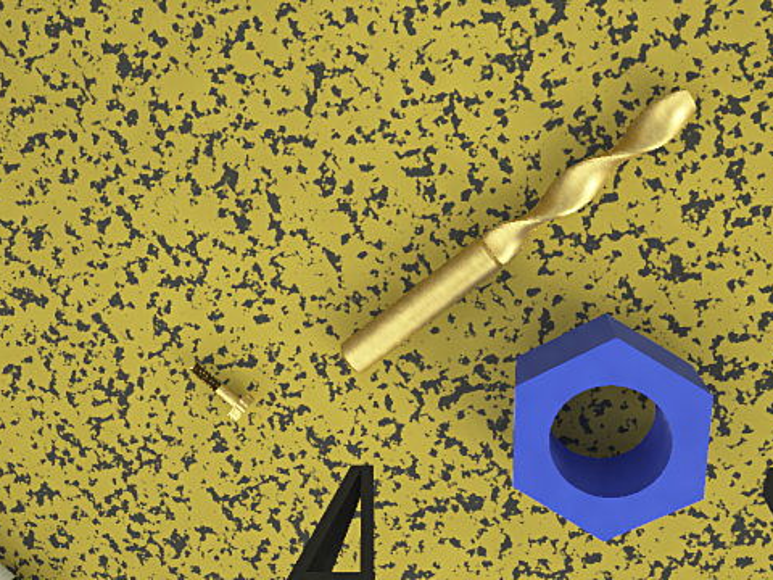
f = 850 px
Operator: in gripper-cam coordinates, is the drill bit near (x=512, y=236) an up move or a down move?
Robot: up
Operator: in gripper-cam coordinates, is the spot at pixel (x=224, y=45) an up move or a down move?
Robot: up
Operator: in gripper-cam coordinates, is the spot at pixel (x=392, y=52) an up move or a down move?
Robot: up
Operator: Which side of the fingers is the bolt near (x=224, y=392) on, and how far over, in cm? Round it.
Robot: 7 centimetres to the left
